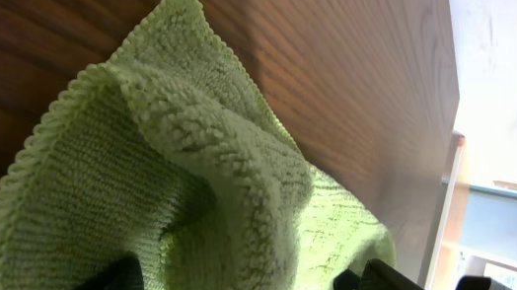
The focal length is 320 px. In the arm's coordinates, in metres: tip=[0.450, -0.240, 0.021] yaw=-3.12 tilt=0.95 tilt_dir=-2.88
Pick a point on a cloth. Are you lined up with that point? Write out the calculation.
Cloth: at (163, 175)
Where the gripper would land, going straight down: (173, 242)
Error right in the picture ≈ -0.010 m
Error up in the picture ≈ 0.029 m
Picture right, in the arm's axes = (cos(yaw), sin(yaw)) = (cos(-3.12), sin(-3.12)) = (-1.000, -0.022)
Picture up, in the arm's axes = (-sin(yaw), cos(yaw)) = (0.022, -1.000)
Move = error right · picture right + error up · picture up = -0.010 · (-1.000, -0.022) + 0.029 · (0.022, -1.000) = (0.011, -0.029) m
New position = tip + move = (0.450, -0.240) + (0.011, -0.029) = (0.461, -0.269) m
Length of the move = √(0.011² + (-0.029)²) = 0.031 m
Lined up (within 0.02 m)? 0.031 ≥ 0.02, so no
